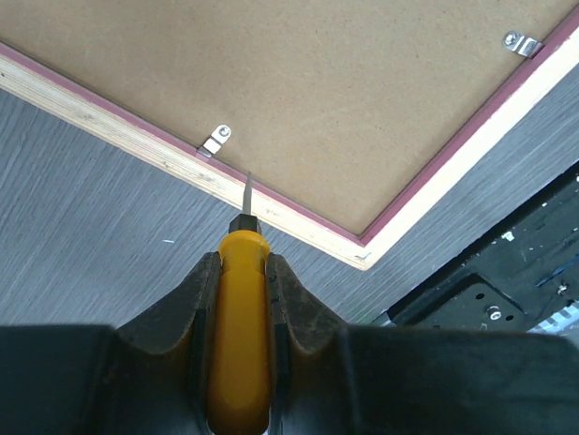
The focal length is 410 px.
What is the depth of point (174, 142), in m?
0.209
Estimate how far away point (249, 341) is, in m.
0.094
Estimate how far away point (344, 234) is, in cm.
24.7
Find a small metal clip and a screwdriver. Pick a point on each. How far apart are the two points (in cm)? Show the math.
Small metal clip: at (519, 43), depth ~ 19.5 cm
Screwdriver: at (240, 376), depth ~ 8.6 cm
Offset in the image plane ~ 17.8 cm
Depth offset = 19.5 - 8.6 = 10.9 cm
Distance = sqrt(offset in the image plane**2 + depth offset**2) = sqrt(17.8**2 + 10.9**2) = 20.9 cm
